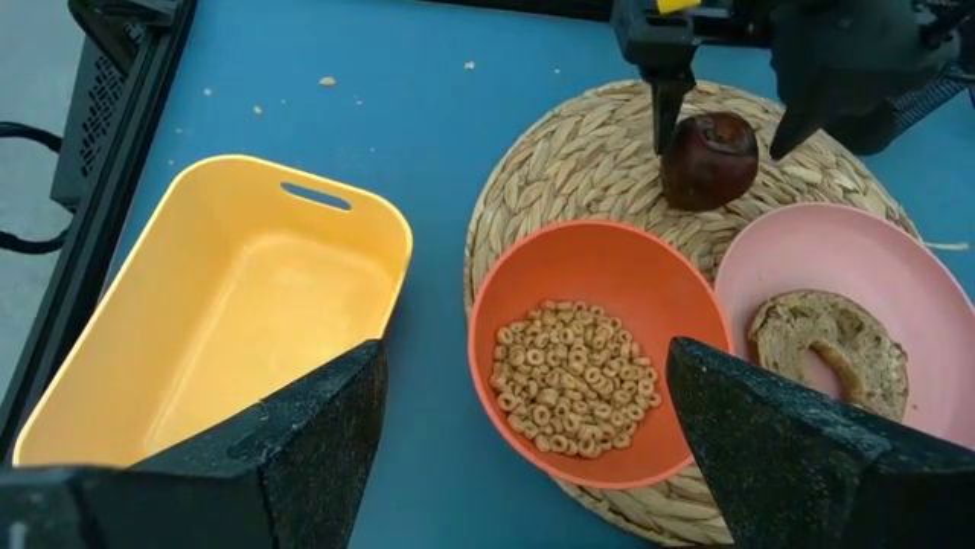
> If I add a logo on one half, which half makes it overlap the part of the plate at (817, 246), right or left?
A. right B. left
A
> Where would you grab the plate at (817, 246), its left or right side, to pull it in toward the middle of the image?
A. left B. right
A
